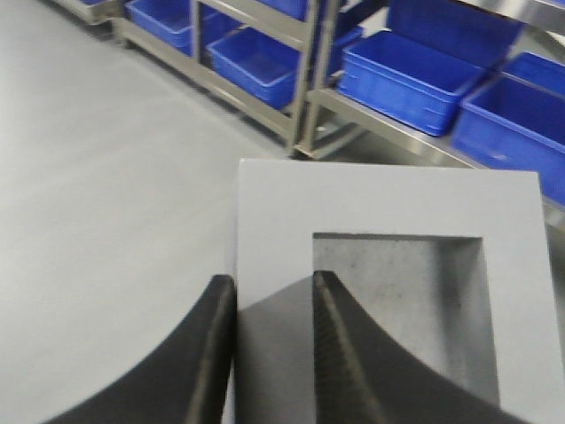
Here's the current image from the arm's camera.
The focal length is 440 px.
The estimated depth of the surface at [90, 38] from the camera is two hundred fifty-one centimetres.
Of the surface at [508, 137] and the surface at [52, 23], the one with the larger depth is the surface at [52, 23].
Between the surface at [93, 173] and the surface at [296, 398], the one lying at greater depth is the surface at [93, 173].
From where the picture was taken, the surface at [100, 204] is about one hundred fifty-seven centimetres away.
The surface at [317, 35] has a depth from the camera of one hundred fifty-seven centimetres.
